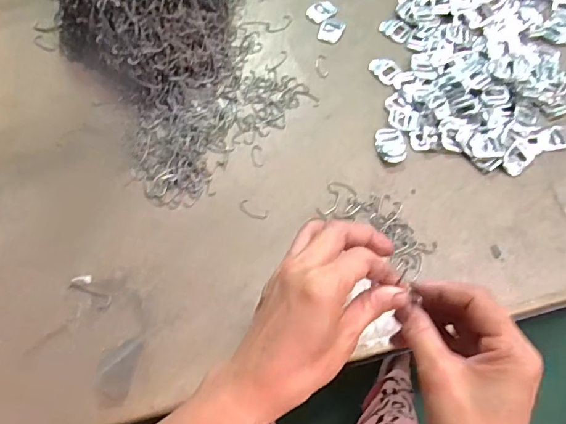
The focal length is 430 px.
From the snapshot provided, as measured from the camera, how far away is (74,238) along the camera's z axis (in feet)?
1.48

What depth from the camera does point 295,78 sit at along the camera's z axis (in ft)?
1.76

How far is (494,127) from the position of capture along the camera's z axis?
495 millimetres

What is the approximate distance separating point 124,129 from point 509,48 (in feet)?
1.58

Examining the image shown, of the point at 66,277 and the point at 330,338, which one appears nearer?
the point at 330,338

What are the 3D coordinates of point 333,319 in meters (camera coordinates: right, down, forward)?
(0.029, 0.061, 0.245)

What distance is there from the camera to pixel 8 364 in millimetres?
395

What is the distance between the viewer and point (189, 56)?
516 mm

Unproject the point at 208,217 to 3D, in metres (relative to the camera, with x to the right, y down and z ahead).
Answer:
(-0.079, 0.006, 0.462)

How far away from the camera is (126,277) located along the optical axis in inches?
17.01

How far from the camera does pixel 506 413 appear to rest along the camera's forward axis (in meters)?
0.24

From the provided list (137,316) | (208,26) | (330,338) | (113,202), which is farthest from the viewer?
(208,26)

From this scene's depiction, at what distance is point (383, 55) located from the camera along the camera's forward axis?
1.809 ft

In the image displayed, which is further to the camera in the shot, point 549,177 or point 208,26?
point 208,26

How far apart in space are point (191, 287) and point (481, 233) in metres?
0.31

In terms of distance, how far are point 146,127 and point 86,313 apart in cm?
21.3

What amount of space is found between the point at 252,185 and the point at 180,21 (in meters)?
0.21

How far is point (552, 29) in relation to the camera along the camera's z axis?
1.854 ft

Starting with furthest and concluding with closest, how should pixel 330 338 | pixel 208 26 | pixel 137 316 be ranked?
1. pixel 208 26
2. pixel 137 316
3. pixel 330 338

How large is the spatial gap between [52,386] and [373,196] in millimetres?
361

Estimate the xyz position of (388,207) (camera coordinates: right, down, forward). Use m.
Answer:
(0.114, -0.005, 0.465)

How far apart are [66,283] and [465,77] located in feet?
1.62

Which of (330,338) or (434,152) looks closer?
(330,338)
